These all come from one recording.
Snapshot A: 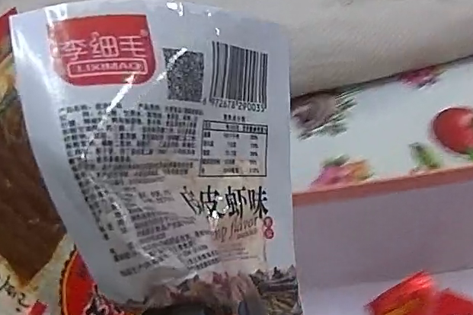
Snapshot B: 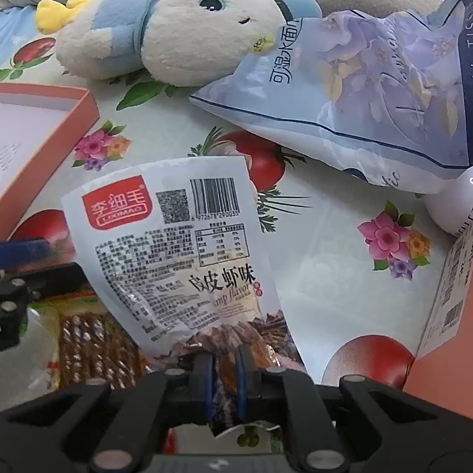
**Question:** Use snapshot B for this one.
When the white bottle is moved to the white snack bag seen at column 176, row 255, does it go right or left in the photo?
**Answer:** left

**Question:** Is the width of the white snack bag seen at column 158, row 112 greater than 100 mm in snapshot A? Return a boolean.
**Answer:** false

